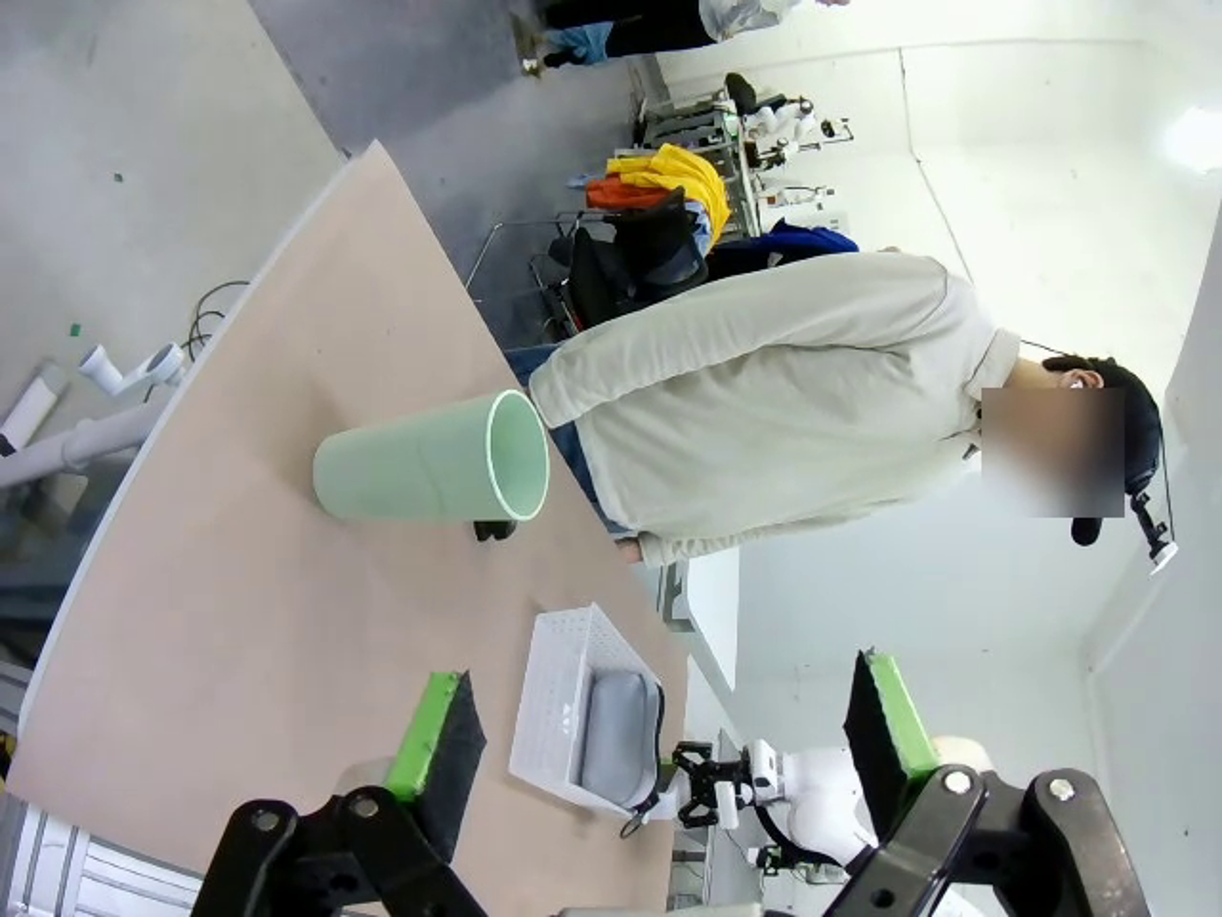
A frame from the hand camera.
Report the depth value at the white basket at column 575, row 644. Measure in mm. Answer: 765 millimeters
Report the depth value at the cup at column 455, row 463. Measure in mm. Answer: 423 millimeters
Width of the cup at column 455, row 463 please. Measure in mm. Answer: 75 millimeters
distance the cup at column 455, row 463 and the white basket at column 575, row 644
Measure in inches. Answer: 15.5 inches
